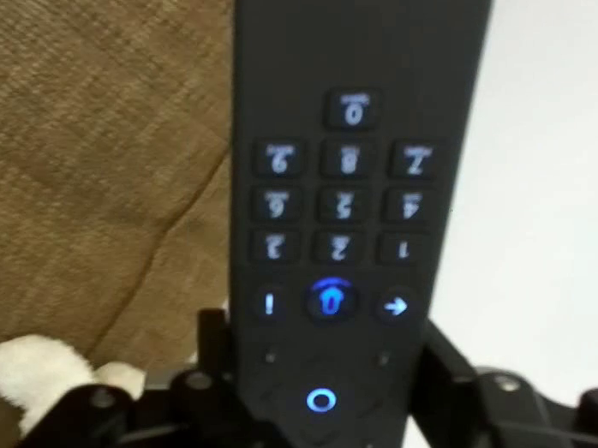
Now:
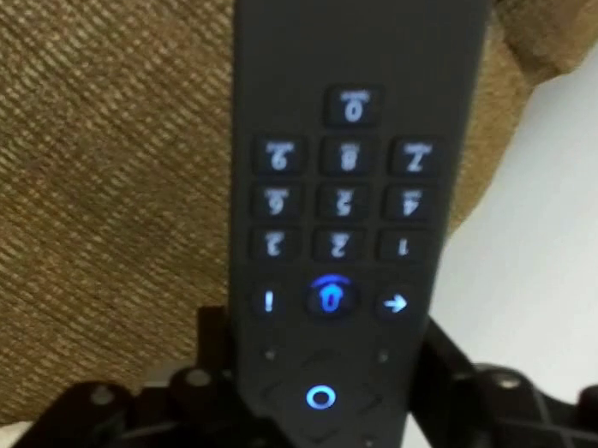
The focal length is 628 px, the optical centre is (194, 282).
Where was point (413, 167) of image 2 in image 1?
moved
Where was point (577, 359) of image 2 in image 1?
hidden
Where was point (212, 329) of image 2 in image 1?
on the gripper
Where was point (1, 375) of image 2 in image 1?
[4, 308]
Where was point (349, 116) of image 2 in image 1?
moved
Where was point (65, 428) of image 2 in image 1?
on the gripper
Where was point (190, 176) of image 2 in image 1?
[119, 155]
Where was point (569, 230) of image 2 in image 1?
hidden
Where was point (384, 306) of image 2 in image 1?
moved
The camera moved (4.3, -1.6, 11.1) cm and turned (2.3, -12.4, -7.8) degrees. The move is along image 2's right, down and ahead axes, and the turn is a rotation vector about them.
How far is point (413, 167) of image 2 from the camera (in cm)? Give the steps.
Same point in image 1: it moved, so can't triangulate
Depth by eye ≈ 12.5 cm
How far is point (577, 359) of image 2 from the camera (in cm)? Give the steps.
Same point in image 1: hidden, so can't triangulate
Depth by eye ≈ 38.3 cm
